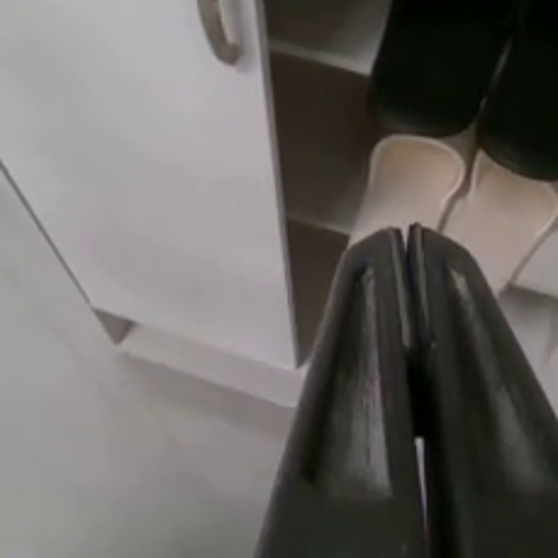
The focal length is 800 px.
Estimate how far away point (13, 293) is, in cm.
121.1
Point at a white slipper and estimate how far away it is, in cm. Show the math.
Position in the image: (503, 218)
Endpoints: (456, 204), (537, 244)
Size in pixels = sqrt((537 - 456)^2 + (244 - 204)^2) = 90 px
Actual size: about 8.9 cm
Distance from the camera = focal length * actual size / size in pixels = 800 * 8.9 / 90 = 79.1 cm
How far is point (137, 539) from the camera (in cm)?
108.6
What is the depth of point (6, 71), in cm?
60.2
